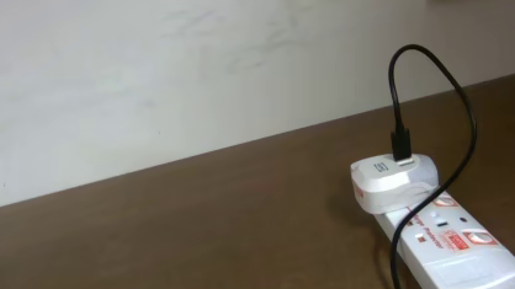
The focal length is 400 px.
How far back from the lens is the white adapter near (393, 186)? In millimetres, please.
344 millimetres.
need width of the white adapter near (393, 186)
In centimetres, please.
7.0 centimetres.
